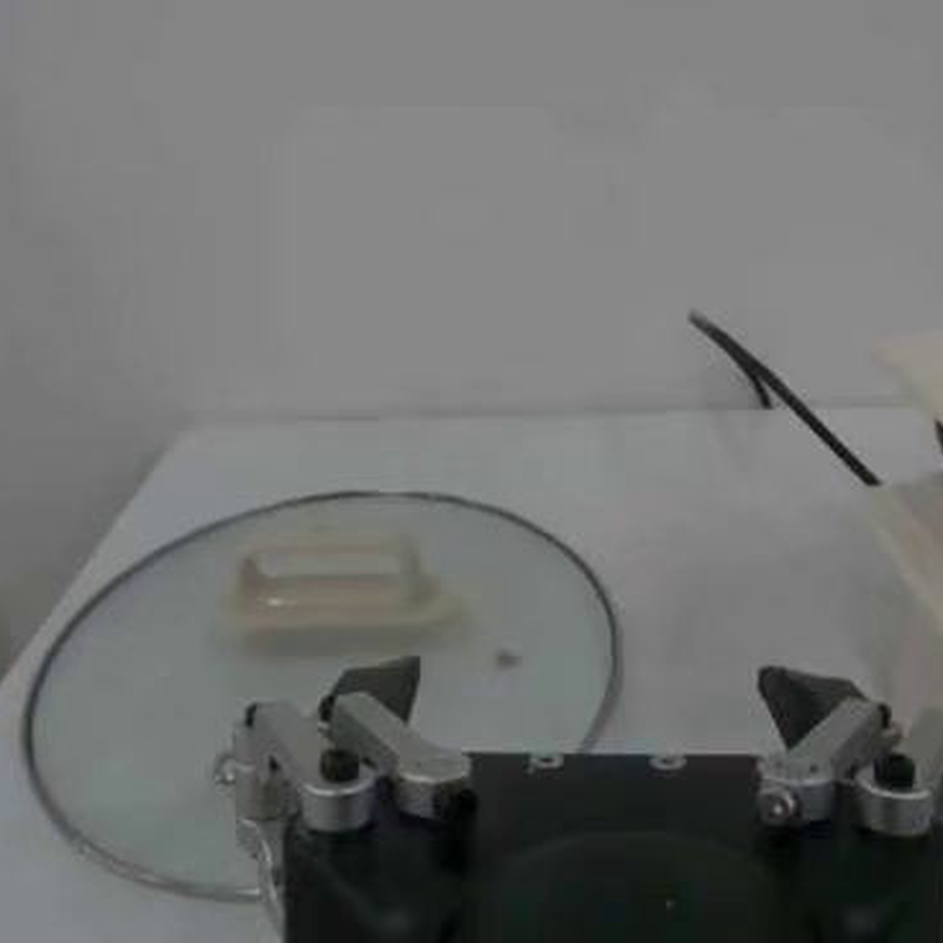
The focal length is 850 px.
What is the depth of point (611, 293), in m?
0.617
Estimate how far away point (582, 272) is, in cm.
60.8
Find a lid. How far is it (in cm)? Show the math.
Pixel: (165, 675)
Edges: (40, 795), (576, 557)
Size in pixels = √((576 − 40)² + (795 − 557)²) = 586 px
Actual size ≈ 28.3 cm
Distance from the camera = focal length × actual size ÷ size in pixels = 850 × 28.3 ÷ 586 = 41.0 cm
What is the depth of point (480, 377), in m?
0.645
